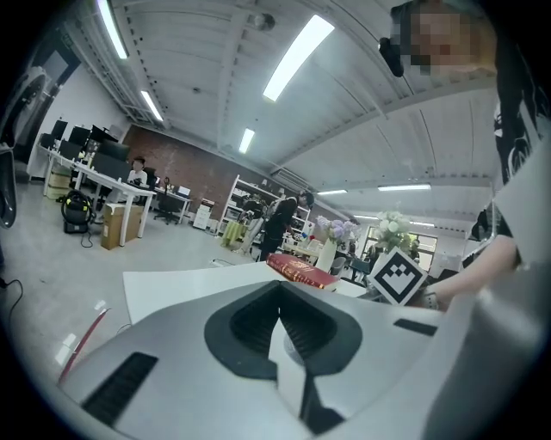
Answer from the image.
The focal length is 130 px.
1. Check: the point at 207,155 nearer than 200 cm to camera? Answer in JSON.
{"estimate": false}
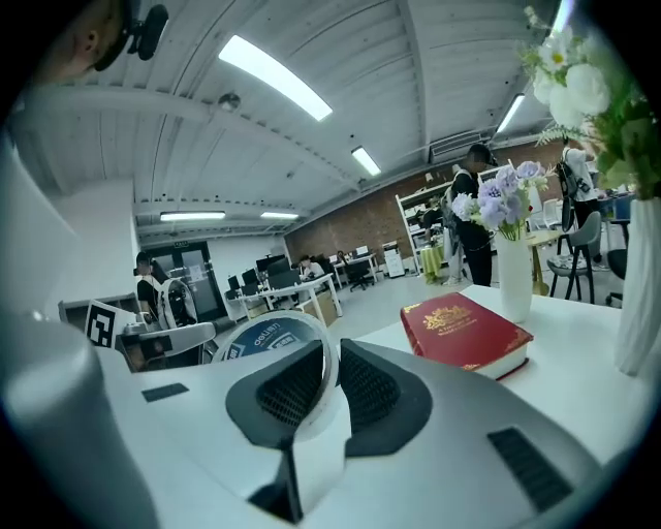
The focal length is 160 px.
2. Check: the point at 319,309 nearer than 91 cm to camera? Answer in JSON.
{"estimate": false}
